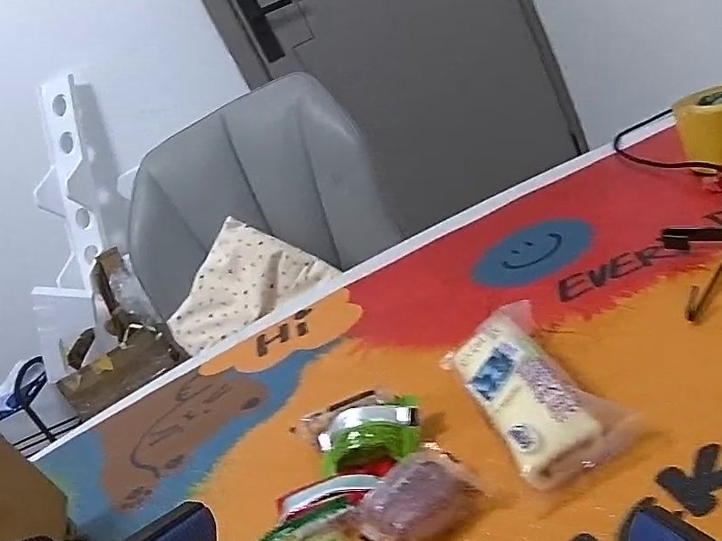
Quick one: tapping the long pale packet at (531,400) to move it farther from the brown bar. left or right side, as seen in the image?
Answer:
Left
After applying np.flipud to the image, which would appear lower, the long pale packet at (531,400) or the brown bar?
Answer:
The long pale packet
Trimming the picture from its left side, which would disappear sooner: the long pale packet at (531,400) or the brown bar?
Answer:
The brown bar
